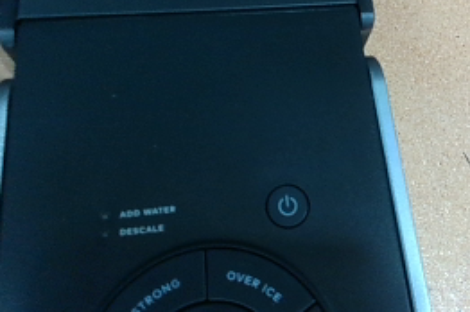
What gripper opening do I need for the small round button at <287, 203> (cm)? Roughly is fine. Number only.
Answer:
1
